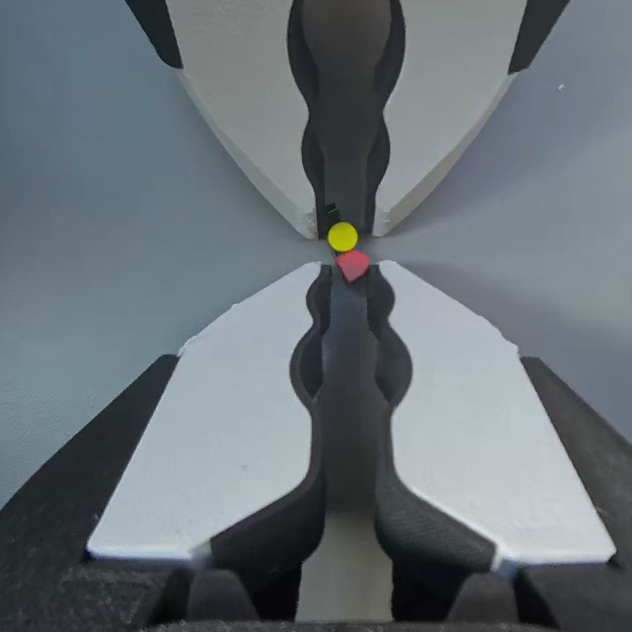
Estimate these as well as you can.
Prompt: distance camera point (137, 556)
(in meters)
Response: The depth of point (137, 556) is 0.064 meters.

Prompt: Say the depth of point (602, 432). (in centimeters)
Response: In camera coordinates, point (602, 432) has a depth of 7.7 centimeters.

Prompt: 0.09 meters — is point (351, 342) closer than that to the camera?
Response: no

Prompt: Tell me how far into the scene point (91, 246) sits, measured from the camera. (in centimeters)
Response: From where the picture was taken, point (91, 246) is about 14.6 centimeters away.

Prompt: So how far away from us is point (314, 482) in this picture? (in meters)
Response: The camera is separated from point (314, 482) by 0.072 meters.

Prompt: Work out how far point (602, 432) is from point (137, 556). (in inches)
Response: The distance from point (602, 432) to point (137, 556) is 2.7 inches.

